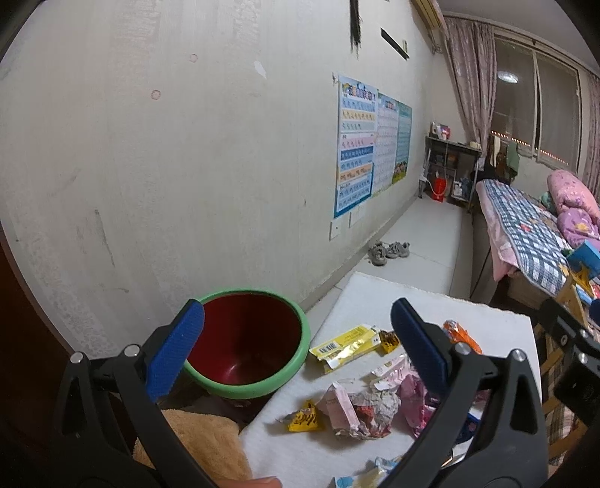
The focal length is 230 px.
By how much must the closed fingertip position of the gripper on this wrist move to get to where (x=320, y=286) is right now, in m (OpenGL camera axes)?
(0.105, -0.207, -0.938)

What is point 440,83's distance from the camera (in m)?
1.945

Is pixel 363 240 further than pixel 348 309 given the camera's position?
Yes

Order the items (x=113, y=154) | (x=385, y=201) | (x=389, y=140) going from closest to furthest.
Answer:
(x=113, y=154) < (x=389, y=140) < (x=385, y=201)

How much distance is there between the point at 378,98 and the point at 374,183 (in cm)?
47.6

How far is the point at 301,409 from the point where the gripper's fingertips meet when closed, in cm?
23.0

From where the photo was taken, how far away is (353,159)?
0.943 m

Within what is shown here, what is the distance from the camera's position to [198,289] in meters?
0.536

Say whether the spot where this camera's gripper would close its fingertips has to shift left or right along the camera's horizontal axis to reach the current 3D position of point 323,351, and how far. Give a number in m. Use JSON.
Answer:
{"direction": "right", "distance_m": 0.040}

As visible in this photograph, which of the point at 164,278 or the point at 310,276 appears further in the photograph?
the point at 310,276

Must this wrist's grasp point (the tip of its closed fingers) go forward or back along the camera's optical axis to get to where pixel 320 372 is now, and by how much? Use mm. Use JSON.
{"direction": "forward", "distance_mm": 201}

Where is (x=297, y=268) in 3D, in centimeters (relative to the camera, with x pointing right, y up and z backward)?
(-0.4, -12.5, -86.7)

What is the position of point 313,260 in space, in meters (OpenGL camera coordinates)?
(0.060, -0.101, -0.942)

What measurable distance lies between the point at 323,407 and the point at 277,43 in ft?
2.521

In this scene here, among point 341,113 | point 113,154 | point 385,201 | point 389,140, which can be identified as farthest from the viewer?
point 385,201

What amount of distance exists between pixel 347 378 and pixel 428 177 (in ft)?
8.853

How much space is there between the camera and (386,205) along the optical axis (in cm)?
152.1

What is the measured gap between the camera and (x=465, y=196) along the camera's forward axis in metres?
2.141

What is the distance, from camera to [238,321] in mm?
502

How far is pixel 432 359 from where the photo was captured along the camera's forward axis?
66 millimetres

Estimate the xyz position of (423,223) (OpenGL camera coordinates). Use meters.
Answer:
(1.100, 0.104, -1.826)

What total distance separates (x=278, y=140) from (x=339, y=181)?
0.392 metres

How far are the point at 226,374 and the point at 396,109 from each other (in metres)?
1.566

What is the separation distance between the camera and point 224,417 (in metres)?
0.251

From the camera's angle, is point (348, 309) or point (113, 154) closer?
point (113, 154)

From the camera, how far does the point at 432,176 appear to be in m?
2.338

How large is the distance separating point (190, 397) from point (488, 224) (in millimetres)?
1635
